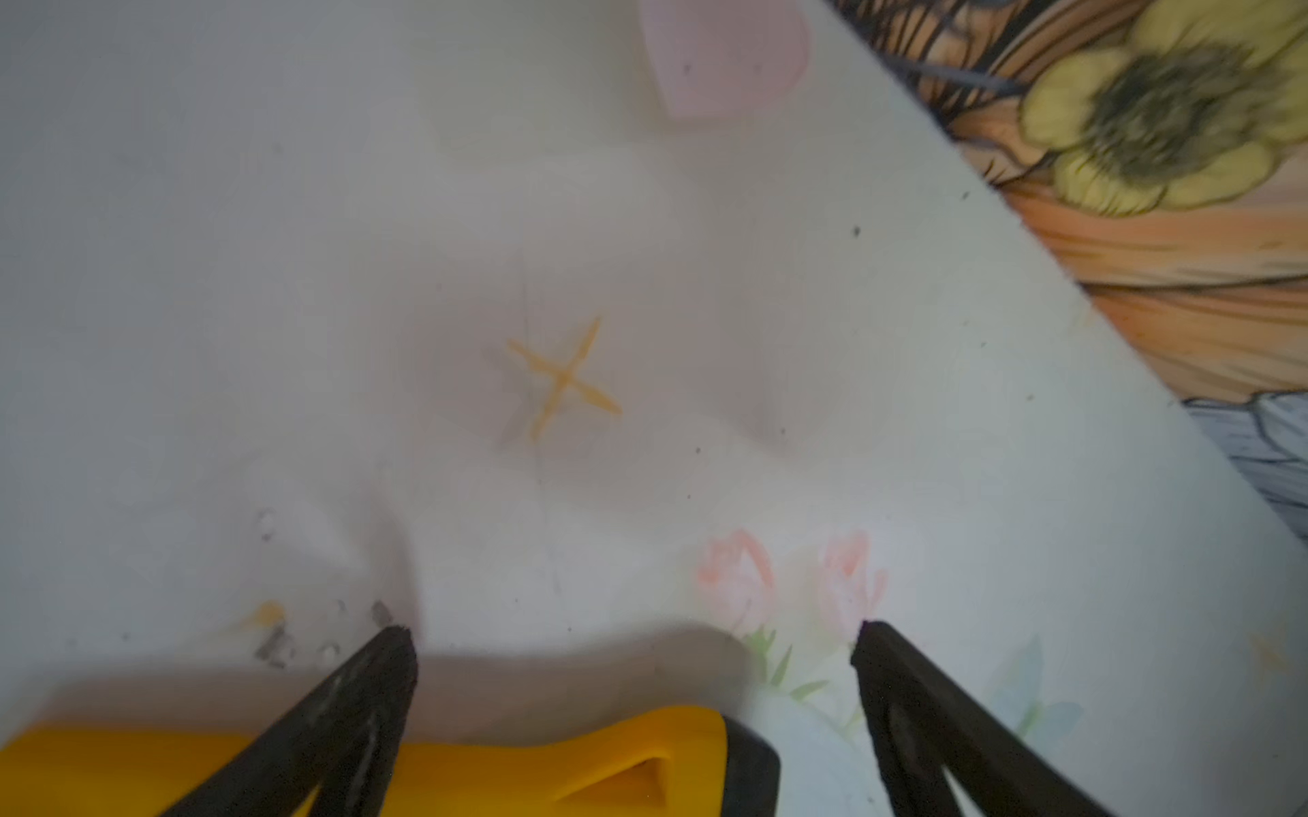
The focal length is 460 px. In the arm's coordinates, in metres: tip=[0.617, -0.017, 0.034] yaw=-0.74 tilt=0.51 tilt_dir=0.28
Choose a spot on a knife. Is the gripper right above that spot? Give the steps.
Knife: at (567, 765)
Where the gripper would land: (618, 609)
Error right in the picture: about -0.014 m
Error up in the picture: about -0.023 m
Picture right, in the arm's axes = (cos(yaw), sin(yaw)) = (cos(-0.74), sin(-0.74)) = (0.738, -0.674)
Picture up, in the arm's axes = (-sin(yaw), cos(yaw)) = (0.674, 0.738)
Move = error right * picture right + error up * picture up = -0.014 * (0.738, -0.674) + (-0.023) * (0.674, 0.738) = (-0.026, -0.008) m
New position = tip + move = (0.617, -0.017) + (-0.026, -0.008) = (0.591, -0.025) m
Length of the move = sqrt((-0.026)^2 + (-0.008)^2) = 0.027 m
Lined up (within 0.02 m)? 0.027 >= 0.02, so no
